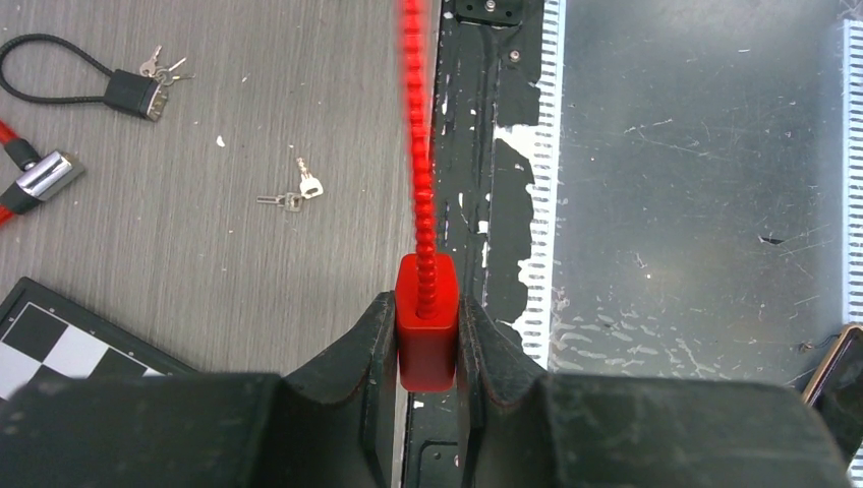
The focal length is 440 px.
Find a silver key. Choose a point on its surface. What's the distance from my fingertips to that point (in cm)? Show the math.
Where the fingertips would meet: at (422, 299), depth ≈ 14.9 cm
Silver key: at (309, 185), depth ≈ 40.5 cm
Ahead = object depth - fingertip depth = 40.5 - 14.9 = 25.6 cm
Right of the fingertips ≈ -10.9 cm
Down from the fingertips ≈ -7.3 cm
Distance = √(ahead² + right² + down²) = √(25.6² + (-10.9)² + (-7.3)²) = 28.8 cm
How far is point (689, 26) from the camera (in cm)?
47.5
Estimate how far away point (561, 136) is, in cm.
44.4
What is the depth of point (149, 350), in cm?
35.9
